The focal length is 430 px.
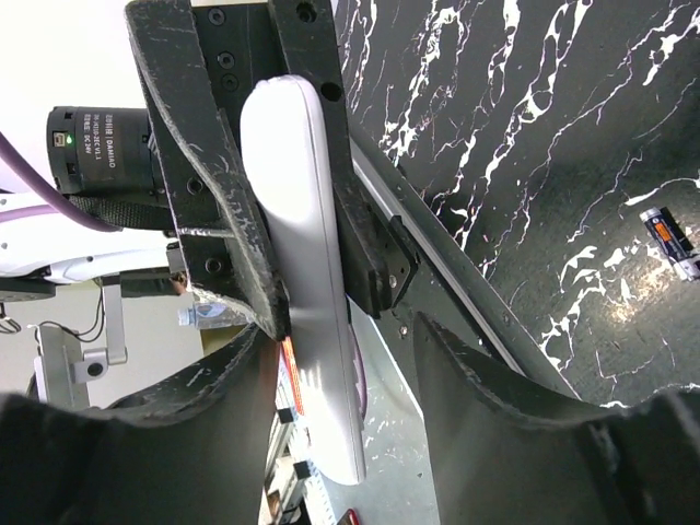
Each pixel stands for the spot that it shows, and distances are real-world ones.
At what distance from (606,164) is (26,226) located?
0.407 meters

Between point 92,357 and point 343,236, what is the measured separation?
78.1 cm

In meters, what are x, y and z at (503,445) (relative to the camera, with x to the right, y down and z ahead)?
(0.023, 0.027, 0.064)

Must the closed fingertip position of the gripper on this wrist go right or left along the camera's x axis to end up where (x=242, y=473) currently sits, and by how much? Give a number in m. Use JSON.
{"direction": "left", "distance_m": 0.023}

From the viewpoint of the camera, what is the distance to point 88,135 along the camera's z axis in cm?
21.1

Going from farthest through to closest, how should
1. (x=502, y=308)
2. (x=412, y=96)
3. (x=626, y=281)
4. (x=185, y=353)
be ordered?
1. (x=185, y=353)
2. (x=412, y=96)
3. (x=502, y=308)
4. (x=626, y=281)

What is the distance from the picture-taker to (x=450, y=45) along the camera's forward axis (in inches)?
15.16

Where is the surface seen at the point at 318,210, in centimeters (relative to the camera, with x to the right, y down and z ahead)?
(-0.9, -1.5, 11.1)

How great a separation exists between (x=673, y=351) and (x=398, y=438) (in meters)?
0.319

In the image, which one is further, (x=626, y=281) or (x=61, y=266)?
(x=61, y=266)

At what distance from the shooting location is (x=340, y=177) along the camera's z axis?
124 mm

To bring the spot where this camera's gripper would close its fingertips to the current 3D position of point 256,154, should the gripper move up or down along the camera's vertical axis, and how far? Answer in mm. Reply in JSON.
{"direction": "up", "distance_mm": 49}

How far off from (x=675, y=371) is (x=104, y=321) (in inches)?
31.66

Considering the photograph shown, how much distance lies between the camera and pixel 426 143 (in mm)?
423

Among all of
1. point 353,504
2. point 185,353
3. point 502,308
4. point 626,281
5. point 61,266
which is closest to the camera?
point 626,281

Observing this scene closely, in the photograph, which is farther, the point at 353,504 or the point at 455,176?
the point at 353,504

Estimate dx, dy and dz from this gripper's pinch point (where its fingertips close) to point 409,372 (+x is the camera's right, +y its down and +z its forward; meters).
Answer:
(0.061, 0.094, 0.311)

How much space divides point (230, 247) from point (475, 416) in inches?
3.81

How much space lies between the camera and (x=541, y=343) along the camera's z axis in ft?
1.035

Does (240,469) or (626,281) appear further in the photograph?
(626,281)

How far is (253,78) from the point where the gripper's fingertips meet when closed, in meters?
0.097

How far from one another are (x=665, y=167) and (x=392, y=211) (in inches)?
10.94

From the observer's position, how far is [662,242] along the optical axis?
23.2 cm

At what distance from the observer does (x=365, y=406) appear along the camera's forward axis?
0.551 meters

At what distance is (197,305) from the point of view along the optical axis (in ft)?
2.786

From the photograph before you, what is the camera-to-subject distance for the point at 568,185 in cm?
29.0

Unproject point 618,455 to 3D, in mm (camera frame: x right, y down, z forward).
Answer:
(26, 19, 42)
